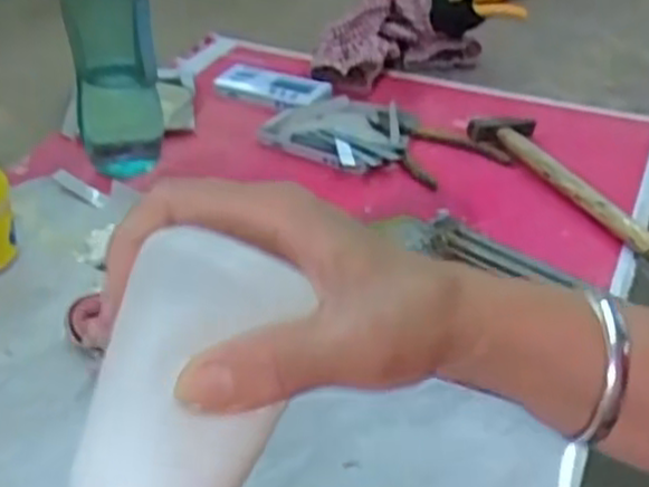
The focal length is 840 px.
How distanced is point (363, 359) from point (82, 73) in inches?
23.26

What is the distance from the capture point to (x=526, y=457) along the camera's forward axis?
49.0 cm

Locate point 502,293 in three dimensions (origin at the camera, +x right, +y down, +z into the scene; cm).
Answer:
(6.6, 1.9, 31.8)

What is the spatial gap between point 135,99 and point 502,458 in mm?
490

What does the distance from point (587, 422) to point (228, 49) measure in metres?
0.859

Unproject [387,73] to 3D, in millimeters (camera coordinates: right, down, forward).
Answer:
(75, -205, 1018)

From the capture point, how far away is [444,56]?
1.034 metres

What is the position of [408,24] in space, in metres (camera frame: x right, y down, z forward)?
(0.105, -0.277, 1.070)

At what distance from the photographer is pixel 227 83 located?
960 mm

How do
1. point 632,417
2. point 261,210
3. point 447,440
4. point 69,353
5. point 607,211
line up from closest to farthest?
1. point 261,210
2. point 632,417
3. point 447,440
4. point 69,353
5. point 607,211

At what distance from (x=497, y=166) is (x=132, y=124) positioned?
0.356m

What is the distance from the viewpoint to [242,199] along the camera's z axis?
290 mm

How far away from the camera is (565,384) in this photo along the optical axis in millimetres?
318

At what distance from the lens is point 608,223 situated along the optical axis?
0.719 m

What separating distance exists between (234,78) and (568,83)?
1.311 feet

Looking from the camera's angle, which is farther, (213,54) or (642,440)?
(213,54)

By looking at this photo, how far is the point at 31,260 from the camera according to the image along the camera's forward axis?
0.651m

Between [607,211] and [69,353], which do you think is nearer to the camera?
[69,353]

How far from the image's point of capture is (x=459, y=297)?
0.300 m

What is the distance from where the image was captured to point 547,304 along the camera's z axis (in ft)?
1.068

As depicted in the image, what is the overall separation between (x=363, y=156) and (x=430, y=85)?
229mm

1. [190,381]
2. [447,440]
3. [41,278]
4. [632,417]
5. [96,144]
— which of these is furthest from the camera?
[96,144]

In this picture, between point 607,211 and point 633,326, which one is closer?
point 633,326
